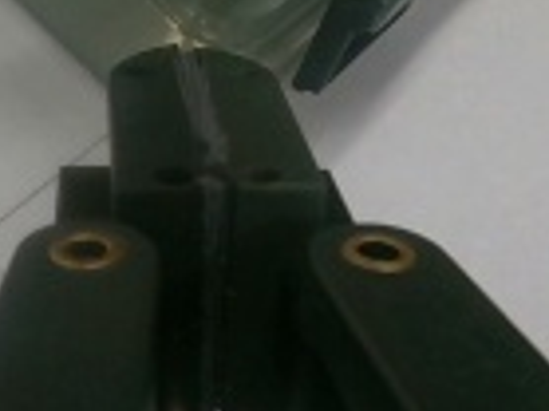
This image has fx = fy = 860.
**Between pixel x=73, y=389 and pixel x=92, y=156, what's the distance, in cm? A rough figure will do.**
7 cm

**Taking 16 cm as the threshold, is pixel x=385, y=266 beyond it from the camera? Reply YES or NO.**
NO

**Looking at this photo, is pixel x=57, y=156 or pixel x=73, y=389 farther from where the picture was taken?**
pixel x=57, y=156

**Measure how far pixel x=487, y=92 and pixel x=140, y=294 are from each other. (in cm) A rough figure will do.**
10 cm

**Distance of pixel x=495, y=61 from the lens, in cm? A rough figure will do.**
16 cm

